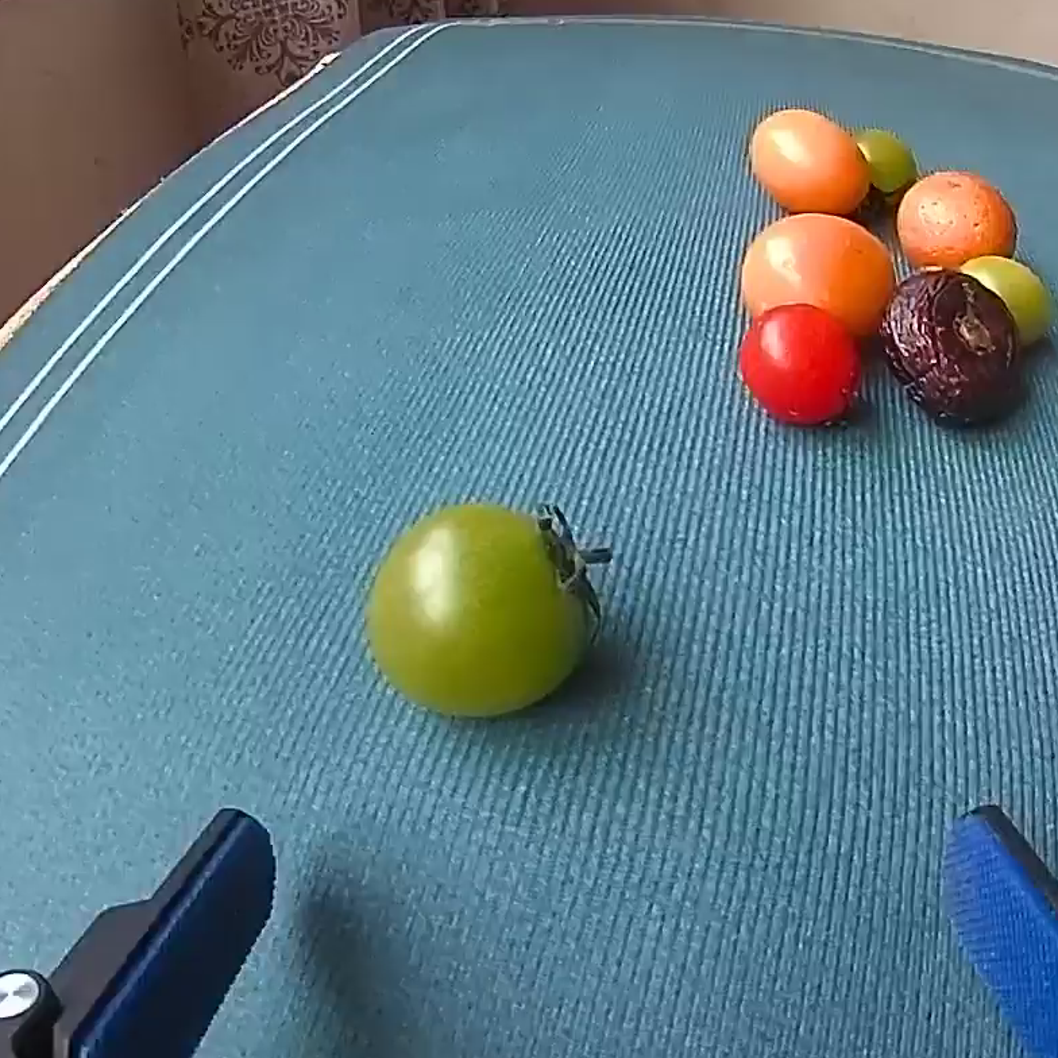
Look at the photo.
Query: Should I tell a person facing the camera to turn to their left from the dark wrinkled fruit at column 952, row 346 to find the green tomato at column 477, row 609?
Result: no
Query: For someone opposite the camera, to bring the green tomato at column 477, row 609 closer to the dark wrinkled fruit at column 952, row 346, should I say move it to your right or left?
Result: left
